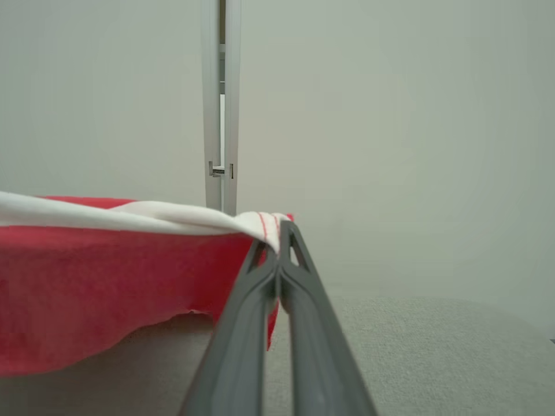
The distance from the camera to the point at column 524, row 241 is 69.3 cm.
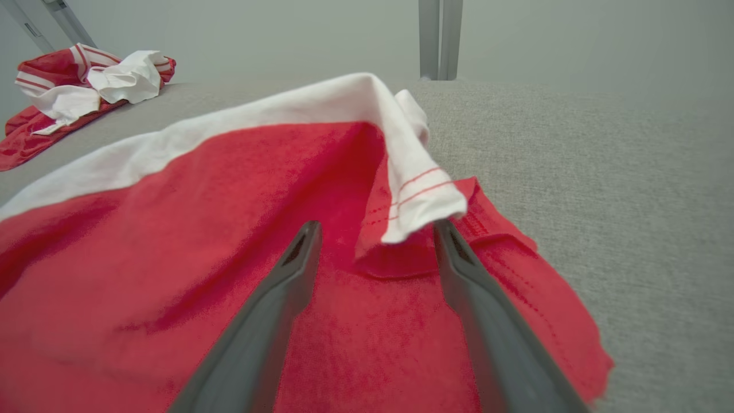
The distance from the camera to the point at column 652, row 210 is 14.5 cm.
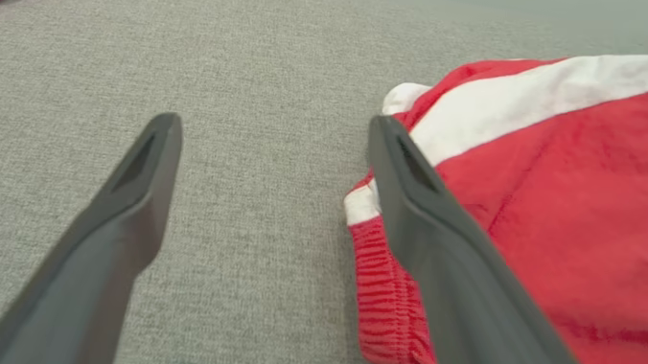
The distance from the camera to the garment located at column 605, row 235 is 19.2 cm.
